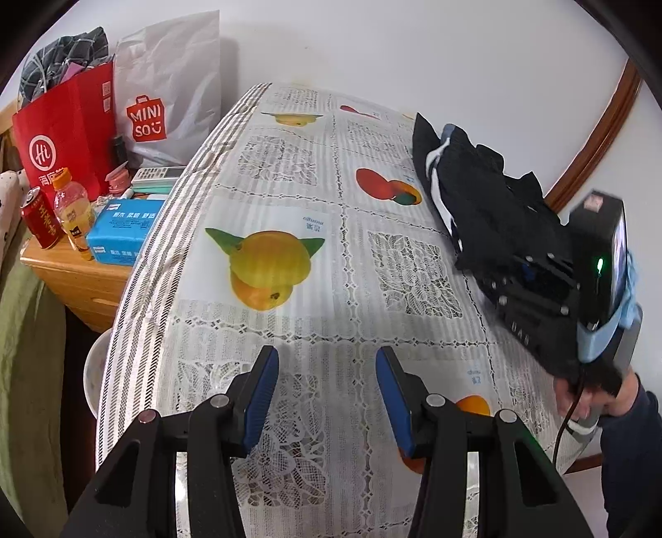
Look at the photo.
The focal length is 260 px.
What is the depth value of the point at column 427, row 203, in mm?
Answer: about 267 mm
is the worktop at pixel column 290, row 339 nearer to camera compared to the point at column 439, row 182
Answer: yes
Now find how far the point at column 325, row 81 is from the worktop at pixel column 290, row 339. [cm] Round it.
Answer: about 52 cm
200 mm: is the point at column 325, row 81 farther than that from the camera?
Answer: yes
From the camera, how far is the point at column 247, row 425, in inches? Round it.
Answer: about 3 in
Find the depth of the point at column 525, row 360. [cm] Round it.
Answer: about 18 cm
